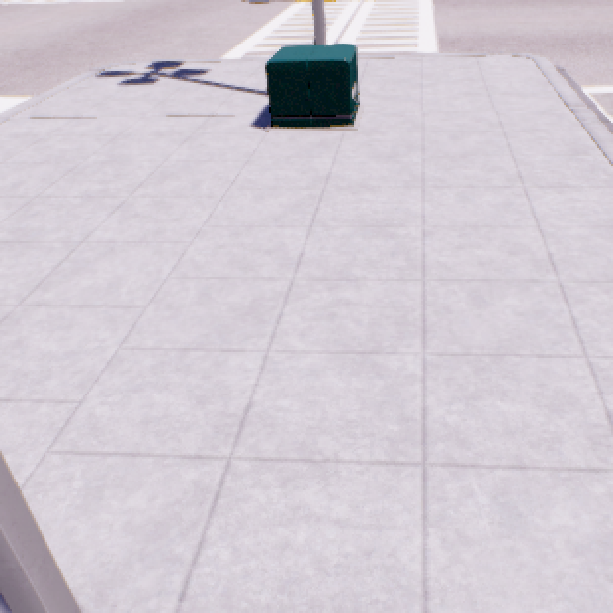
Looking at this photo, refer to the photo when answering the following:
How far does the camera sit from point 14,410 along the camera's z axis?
474 centimetres

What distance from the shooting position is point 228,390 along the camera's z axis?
185 inches

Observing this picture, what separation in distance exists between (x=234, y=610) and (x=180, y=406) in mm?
1795

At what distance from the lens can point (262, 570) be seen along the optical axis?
3265mm

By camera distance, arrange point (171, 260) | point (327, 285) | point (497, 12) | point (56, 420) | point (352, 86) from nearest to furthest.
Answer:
point (56, 420) < point (327, 285) < point (171, 260) < point (352, 86) < point (497, 12)

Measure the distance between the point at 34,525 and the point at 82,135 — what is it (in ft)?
31.8

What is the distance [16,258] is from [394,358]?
445 cm

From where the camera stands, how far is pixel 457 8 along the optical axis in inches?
995

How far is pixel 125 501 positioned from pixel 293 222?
4298 mm

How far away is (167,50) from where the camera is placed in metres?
20.1

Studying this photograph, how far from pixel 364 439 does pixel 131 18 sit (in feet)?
88.6

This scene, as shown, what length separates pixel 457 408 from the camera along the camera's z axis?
170 inches

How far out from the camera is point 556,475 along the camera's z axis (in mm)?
3666

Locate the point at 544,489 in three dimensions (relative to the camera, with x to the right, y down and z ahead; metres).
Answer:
(1.43, 1.10, 3.58)

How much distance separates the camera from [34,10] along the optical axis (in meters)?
31.5

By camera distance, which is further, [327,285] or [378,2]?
[378,2]

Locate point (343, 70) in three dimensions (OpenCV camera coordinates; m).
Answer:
(0.62, -3.54, 10.24)

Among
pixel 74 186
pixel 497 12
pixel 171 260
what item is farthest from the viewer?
pixel 497 12

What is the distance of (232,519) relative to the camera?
142 inches

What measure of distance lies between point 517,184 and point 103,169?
5.77 metres

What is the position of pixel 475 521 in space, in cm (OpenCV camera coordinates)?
(97, 123, 342)

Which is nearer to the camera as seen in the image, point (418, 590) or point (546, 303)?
point (418, 590)
